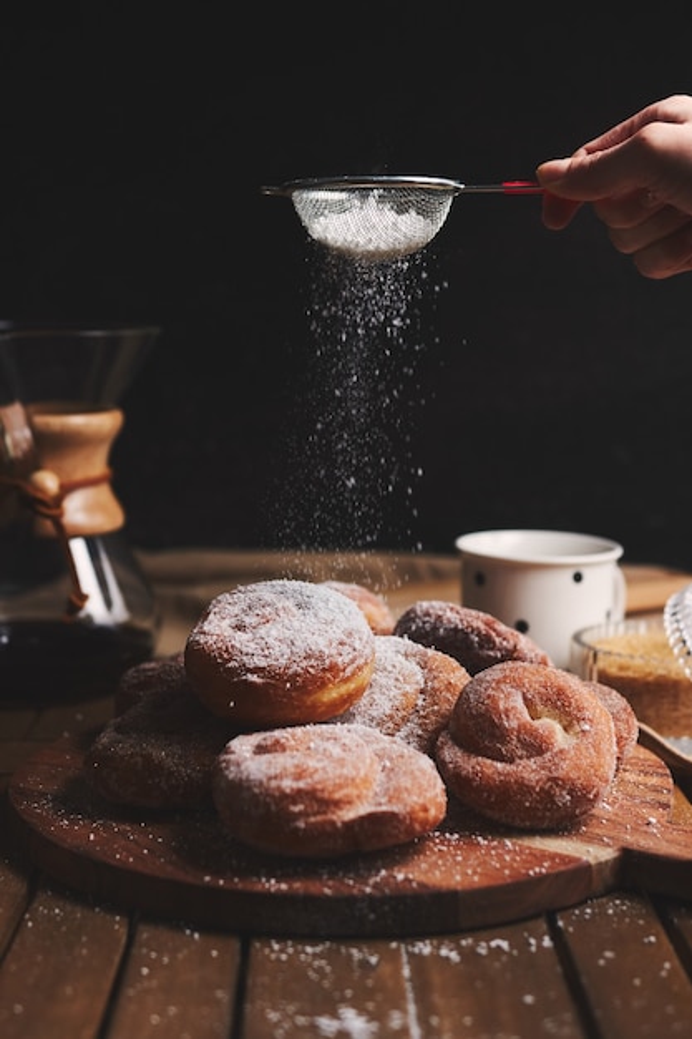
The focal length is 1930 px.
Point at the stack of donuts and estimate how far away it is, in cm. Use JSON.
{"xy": [359, 724], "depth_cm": 82.1}
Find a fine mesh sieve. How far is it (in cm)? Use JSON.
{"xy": [382, 209], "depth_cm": 92.1}
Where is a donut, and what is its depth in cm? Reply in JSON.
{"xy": [326, 790], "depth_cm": 74.4}
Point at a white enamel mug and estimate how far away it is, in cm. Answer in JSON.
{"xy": [543, 583], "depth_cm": 101.7}
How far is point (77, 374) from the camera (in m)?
1.044
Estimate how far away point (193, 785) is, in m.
0.797
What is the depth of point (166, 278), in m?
1.333
